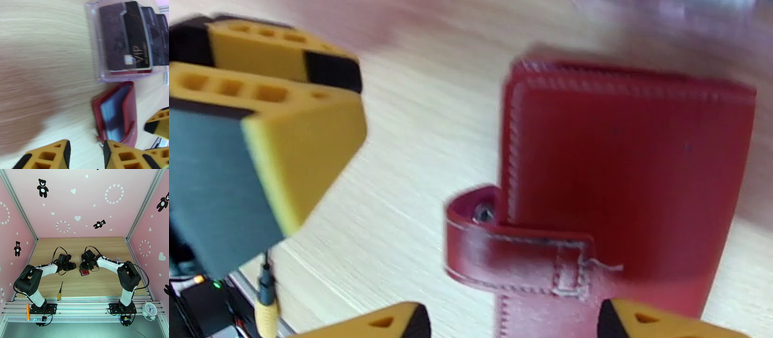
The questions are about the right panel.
To point the jaws dead-on at the small dark red leather-like wallet located at (628, 185), how much should they move horizontally and vertically in the gripper's frame? [inches] Number only. Count left and up as positive.
Answer:
-1.1, 1.0
Report the distance the small dark red leather-like wallet located at (628, 185) lies ahead of the fingertips along the gripper's heading. [inches] Number only.
Answer:
0.8
